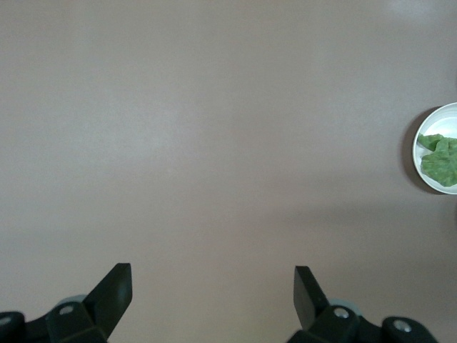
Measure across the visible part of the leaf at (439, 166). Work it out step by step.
Real size ≈ 8.9 cm
Opposite edges: (439, 141), (439, 182)
Size in the image = 182 − 141 = 41 px
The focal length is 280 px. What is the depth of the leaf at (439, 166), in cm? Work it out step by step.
Depth = focal length × real size / size in the image = 280 × 8.9 / 41 = 60.8 cm
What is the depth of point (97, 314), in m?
0.114
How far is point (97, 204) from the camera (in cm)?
63.5
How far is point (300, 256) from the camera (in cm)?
64.0
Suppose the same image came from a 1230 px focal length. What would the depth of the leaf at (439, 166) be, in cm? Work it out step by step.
Depth = focal length × real size / size in the image = 1230 × 8.9 / 41 = 267.0 cm
